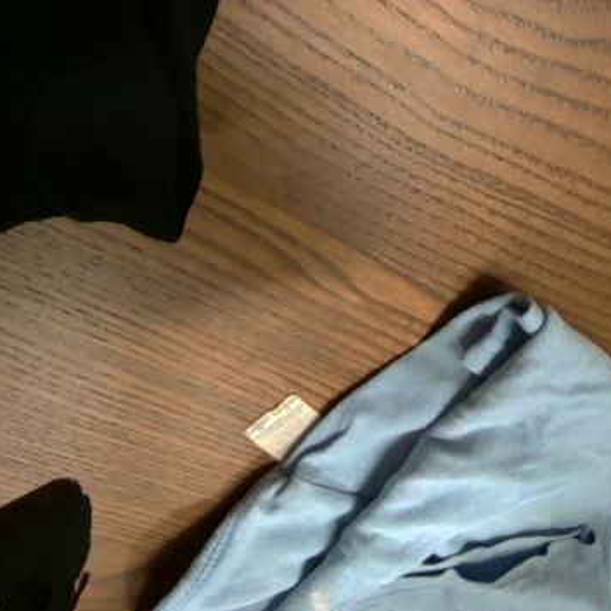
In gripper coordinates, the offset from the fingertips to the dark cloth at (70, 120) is 5.3 centimeters to the left, 5.9 centimeters up and 3.8 centimeters forward.
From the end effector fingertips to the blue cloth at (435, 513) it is 13.5 centimeters.
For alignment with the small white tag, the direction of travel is left.
